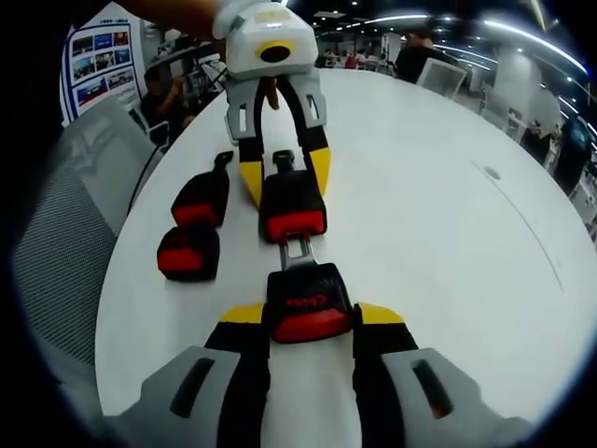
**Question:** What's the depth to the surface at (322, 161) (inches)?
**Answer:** 7 inches, roughly.

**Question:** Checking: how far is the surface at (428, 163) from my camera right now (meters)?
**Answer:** Around 0.23 meters.

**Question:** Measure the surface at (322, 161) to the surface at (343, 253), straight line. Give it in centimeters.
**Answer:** That's roughly 9 centimeters.

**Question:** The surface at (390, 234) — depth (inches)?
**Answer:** Around 6 inches.

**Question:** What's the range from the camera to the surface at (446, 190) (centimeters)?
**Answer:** About 19 centimeters from the camera.

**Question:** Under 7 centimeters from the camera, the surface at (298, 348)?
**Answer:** No.

